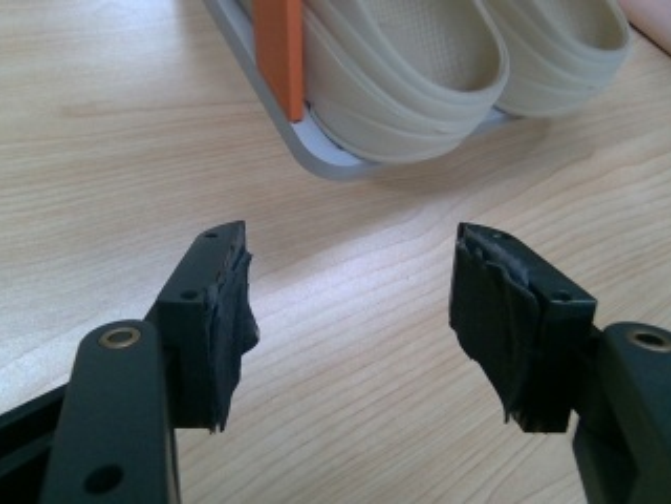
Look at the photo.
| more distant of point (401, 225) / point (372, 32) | point (401, 225) |
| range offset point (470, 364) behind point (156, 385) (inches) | 6.1 |
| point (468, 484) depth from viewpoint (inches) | 7.5 |
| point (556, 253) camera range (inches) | 10.5 |
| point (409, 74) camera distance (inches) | 7.4 |
